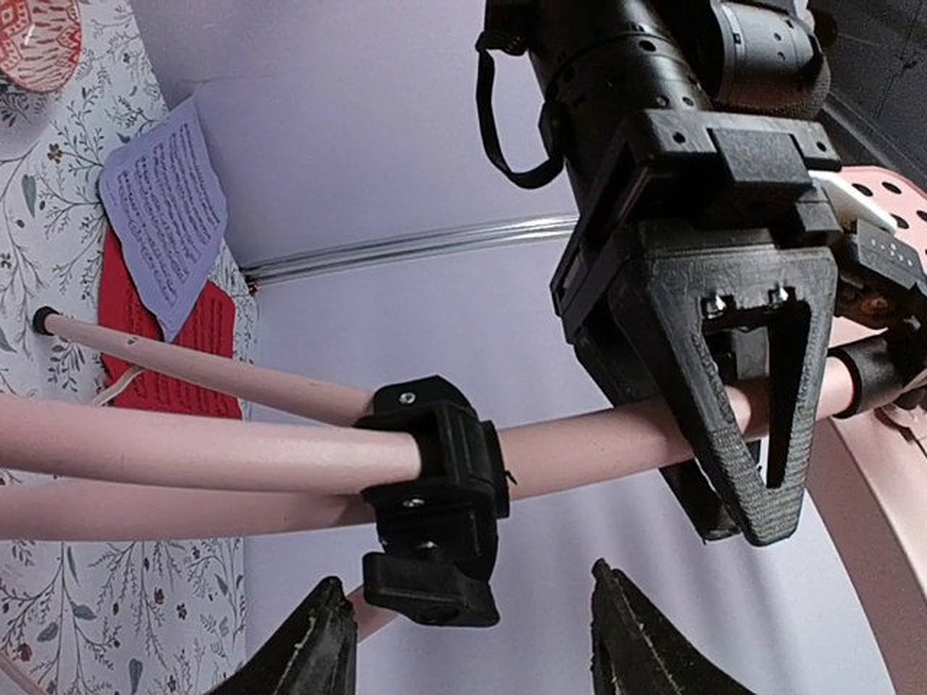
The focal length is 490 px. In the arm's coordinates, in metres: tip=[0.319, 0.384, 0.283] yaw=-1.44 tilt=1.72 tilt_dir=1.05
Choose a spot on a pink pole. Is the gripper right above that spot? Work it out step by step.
Pink pole: at (149, 355)
Spot straight below the gripper: (472, 597)
Gap right in the picture: about -0.113 m
Gap up in the picture: about 0.057 m
Picture right, in the arm's axes = (cos(yaw), sin(yaw)) = (cos(-1.44), sin(-1.44)) = (0.130, -0.991)
Picture up, in the arm's axes = (-sin(yaw), cos(yaw)) = (0.991, 0.130)
Move = gap right * picture right + gap up * picture up = -0.113 * (0.130, -0.991) + 0.057 * (0.991, 0.130) = (0.042, 0.119) m
Target = tip + move = (0.319, 0.384) + (0.042, 0.119) = (0.361, 0.503) m
Distance to move = sqrt(0.042^2 + 0.119^2) = 0.126 m
Lined up (within 0.02 m)? 0.126 >= 0.02, so no
